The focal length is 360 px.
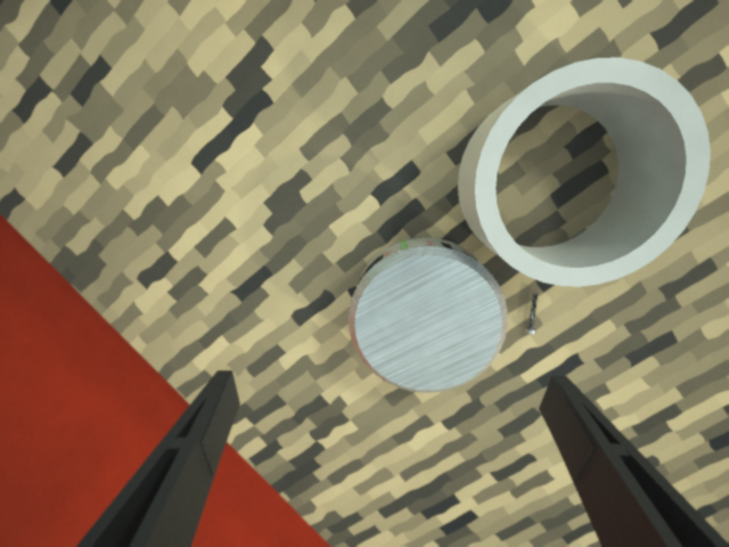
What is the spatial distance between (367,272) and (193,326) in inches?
5.28

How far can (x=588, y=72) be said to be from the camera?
14.3 cm

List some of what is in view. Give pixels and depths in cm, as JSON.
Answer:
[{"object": "can", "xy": [427, 316], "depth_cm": 18.9}, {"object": "bolt", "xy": [532, 316], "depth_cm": 21.6}]

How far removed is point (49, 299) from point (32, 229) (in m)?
0.380

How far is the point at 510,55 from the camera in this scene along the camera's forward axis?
185mm

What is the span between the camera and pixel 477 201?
15.9 centimetres

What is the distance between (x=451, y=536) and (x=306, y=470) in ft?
0.392

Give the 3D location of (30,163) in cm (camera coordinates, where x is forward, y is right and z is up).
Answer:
(22.4, -20.8, 6.8)

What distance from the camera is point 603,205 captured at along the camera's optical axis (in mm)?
200

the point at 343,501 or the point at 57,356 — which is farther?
the point at 57,356

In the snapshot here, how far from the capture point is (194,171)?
0.709ft

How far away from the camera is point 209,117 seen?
207 mm

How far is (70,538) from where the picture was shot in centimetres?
38.3

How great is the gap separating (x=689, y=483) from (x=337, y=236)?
11.22 inches

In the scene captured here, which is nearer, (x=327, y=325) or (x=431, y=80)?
(x=431, y=80)

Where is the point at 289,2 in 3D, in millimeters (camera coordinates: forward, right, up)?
(188, -39, 141)

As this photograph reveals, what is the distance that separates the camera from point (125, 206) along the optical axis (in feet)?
0.742

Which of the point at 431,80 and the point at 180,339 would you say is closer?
the point at 431,80
